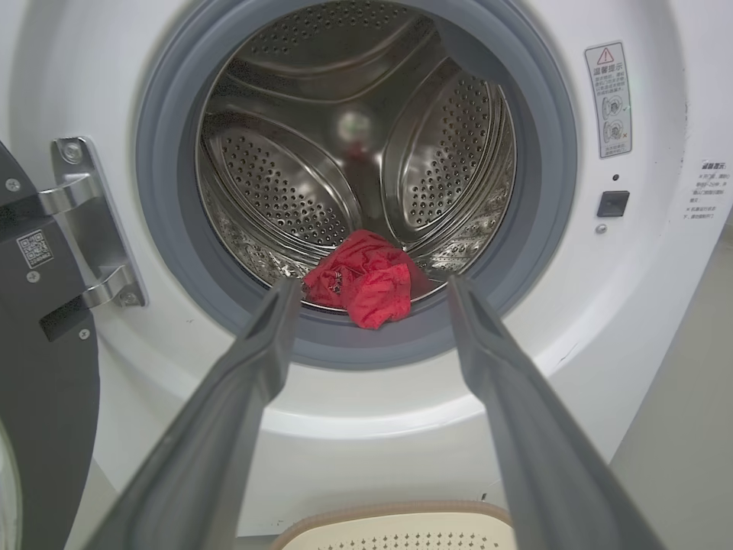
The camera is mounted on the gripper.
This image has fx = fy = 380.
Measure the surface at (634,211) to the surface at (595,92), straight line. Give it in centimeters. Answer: 11.0
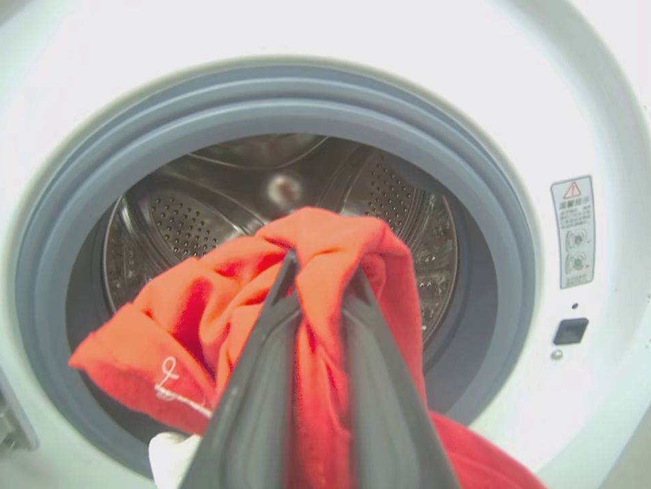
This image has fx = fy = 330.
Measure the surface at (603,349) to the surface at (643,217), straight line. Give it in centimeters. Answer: 11.2
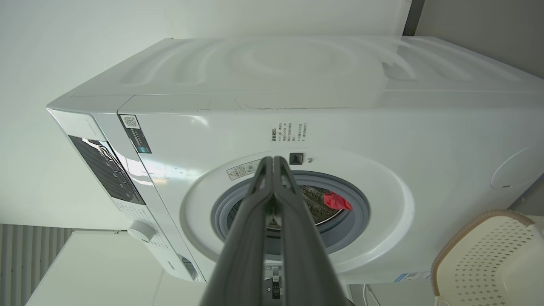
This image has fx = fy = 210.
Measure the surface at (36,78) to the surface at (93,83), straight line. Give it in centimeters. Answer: 77.3
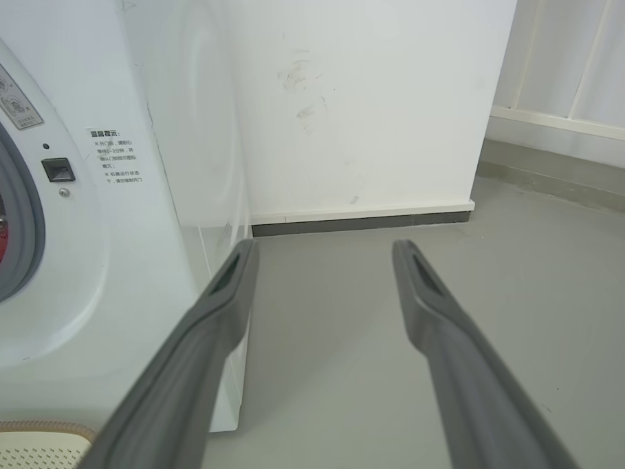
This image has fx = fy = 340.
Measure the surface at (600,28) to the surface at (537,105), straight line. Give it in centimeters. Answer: 31.2
